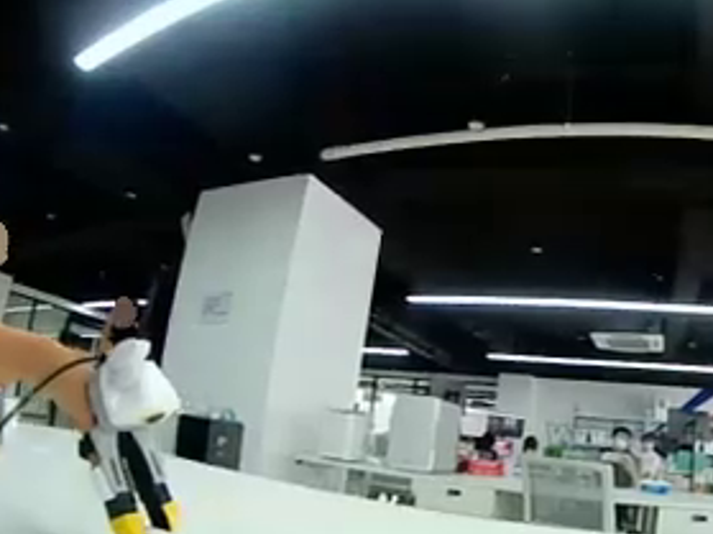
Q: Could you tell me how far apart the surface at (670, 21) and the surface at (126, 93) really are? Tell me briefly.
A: Best guess: 3.29m.
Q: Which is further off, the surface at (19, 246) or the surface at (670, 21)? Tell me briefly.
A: Farther: the surface at (19, 246)
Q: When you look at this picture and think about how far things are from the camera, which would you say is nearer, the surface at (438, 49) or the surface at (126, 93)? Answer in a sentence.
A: Pretty sure it's the surface at (438, 49).
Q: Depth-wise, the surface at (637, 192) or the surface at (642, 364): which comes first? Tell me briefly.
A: The surface at (637, 192), I think.
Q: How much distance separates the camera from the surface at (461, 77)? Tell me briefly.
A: Looks like 2.94m.
